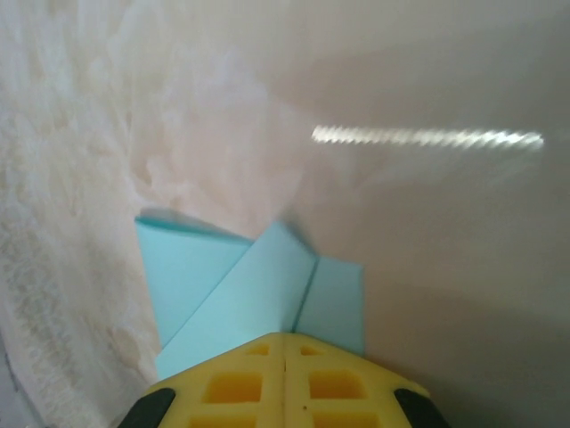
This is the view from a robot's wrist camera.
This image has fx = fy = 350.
> Need depth of the paper @ (258, 285) from the camera. In meters, please. Use a full sentence.
The distance from the camera to the paper @ (258, 285) is 0.094 metres.
> Need to know if pixel (2, 72) is further from the camera than pixel (93, 412). (yes/no)
No.
> Estimate the distance from the camera to pixel (98, 71). In meters, please. Use a full sentence.
From the viewpoint of this photo, pixel (98, 71) is 0.125 metres away.
